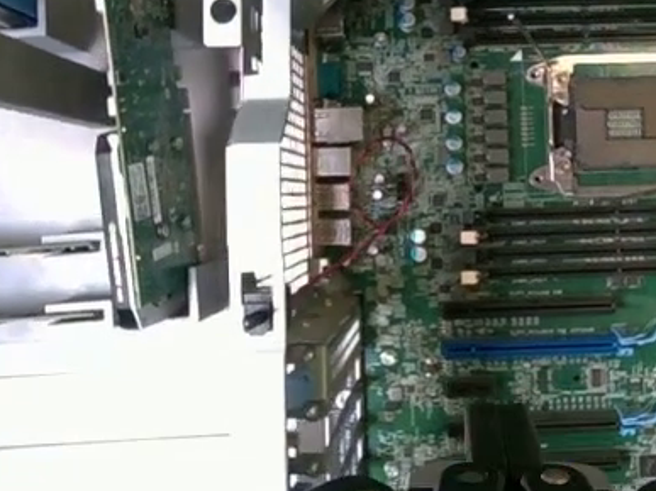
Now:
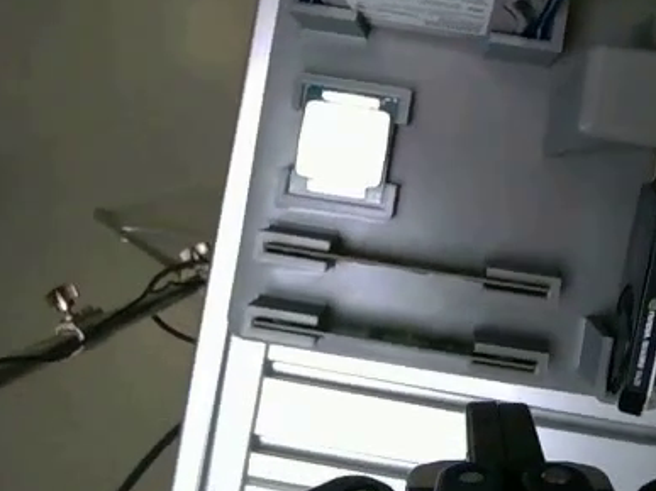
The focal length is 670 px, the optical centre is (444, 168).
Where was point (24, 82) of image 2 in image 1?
out of view
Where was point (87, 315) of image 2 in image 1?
out of view
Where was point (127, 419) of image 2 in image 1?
out of view
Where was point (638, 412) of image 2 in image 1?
[137, 326]
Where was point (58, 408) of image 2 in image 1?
out of view
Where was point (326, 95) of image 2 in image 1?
out of view
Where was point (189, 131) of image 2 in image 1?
hidden
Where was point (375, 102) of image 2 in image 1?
out of view
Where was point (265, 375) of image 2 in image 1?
out of view
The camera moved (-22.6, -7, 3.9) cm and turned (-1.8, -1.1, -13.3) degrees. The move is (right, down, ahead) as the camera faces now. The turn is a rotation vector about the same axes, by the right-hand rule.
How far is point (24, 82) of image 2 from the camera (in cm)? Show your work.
Same point in image 1: out of view, so can't triangulate
Depth by eye ≈ 121.4 cm
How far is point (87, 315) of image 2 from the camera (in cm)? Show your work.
Same point in image 1: out of view, so can't triangulate
Depth by eye ≈ 53.7 cm
